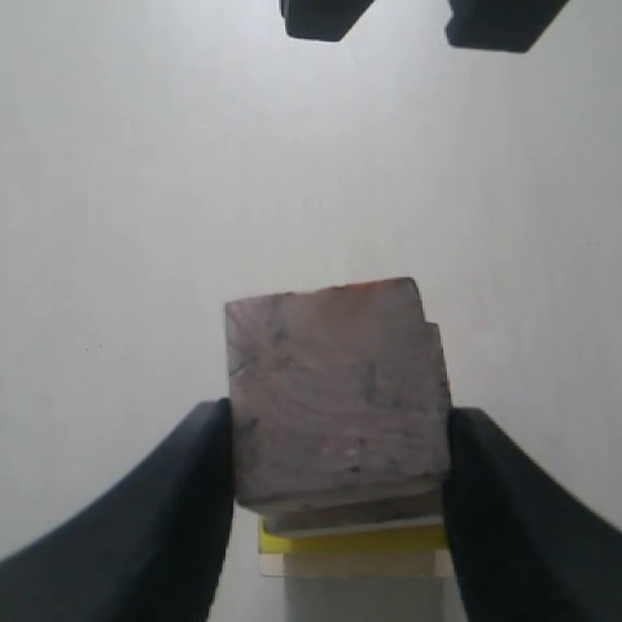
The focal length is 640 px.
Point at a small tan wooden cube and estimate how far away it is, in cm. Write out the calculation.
Position in the image: (340, 398)
Edge pixels: (323, 291), (350, 503)
Apparent span = √((350 - 323)² + (503 - 291)²) = 214 px
Physical span ≈ 3.9 cm
Distance from the camera = focal length · physical span / apparent span = 640 · 3.9 / 214 = 11.7 cm
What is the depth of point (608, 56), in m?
0.43
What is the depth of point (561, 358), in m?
0.35
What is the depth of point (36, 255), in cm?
39.2
